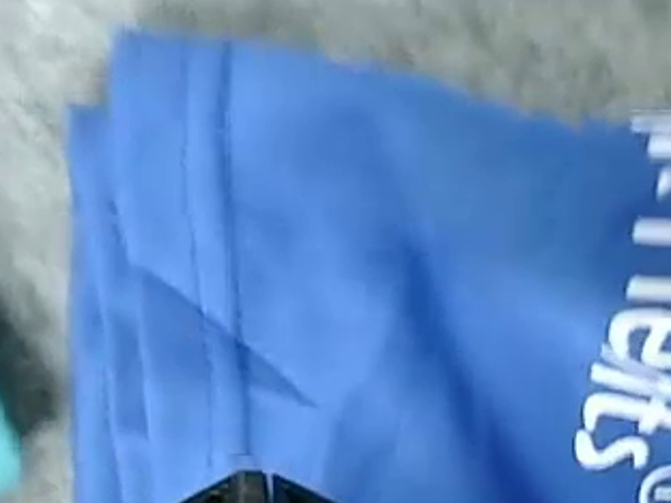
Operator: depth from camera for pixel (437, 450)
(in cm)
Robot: 17.0 cm.
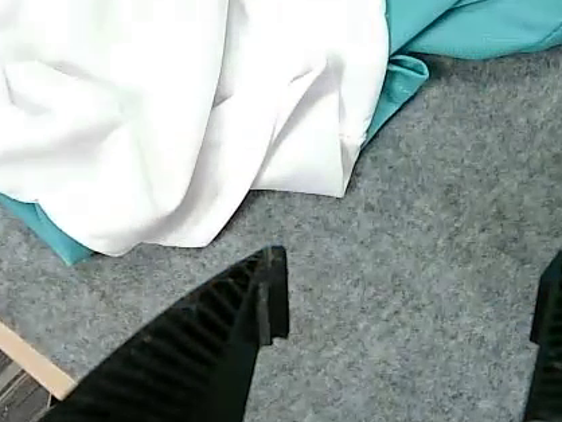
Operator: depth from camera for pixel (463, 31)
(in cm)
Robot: 22.4 cm.
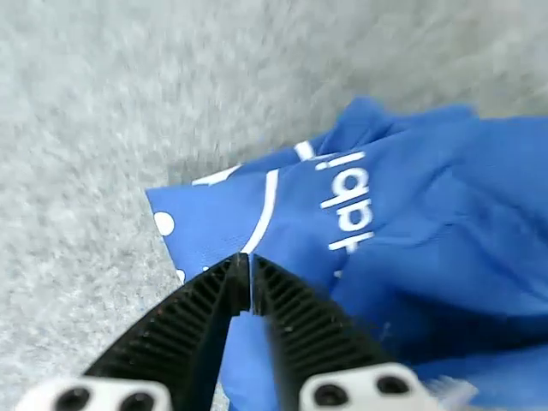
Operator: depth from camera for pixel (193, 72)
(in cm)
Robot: 17.2 cm.
